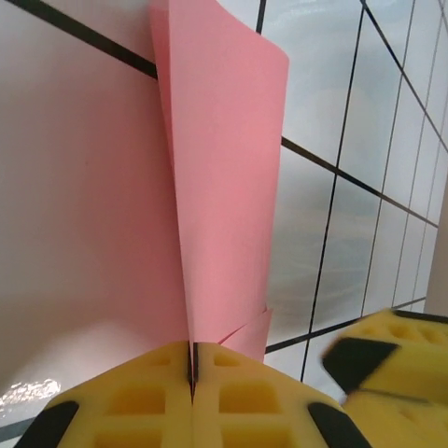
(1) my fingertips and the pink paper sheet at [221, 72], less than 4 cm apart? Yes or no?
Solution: No
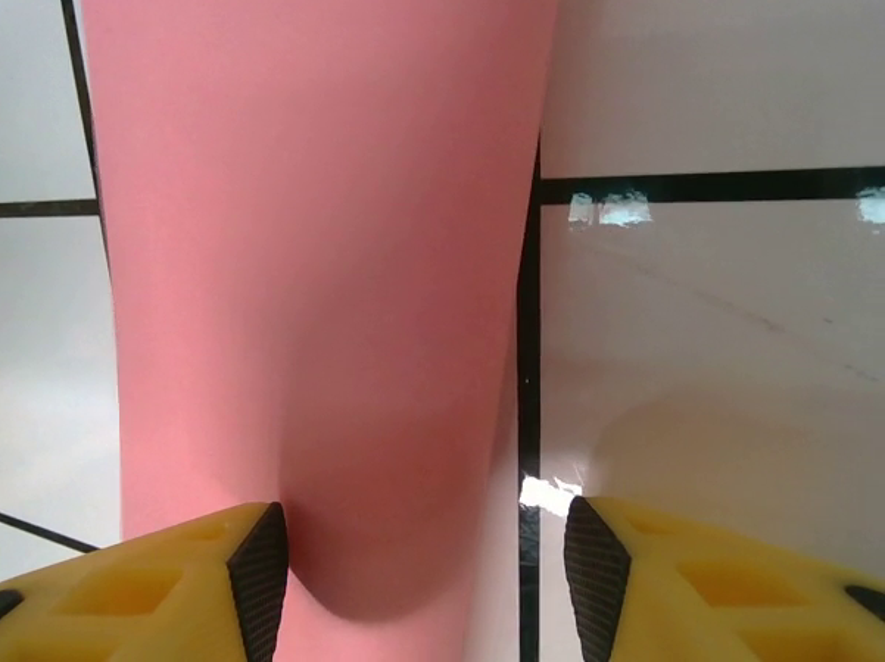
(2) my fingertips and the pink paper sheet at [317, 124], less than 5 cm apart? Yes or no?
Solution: No
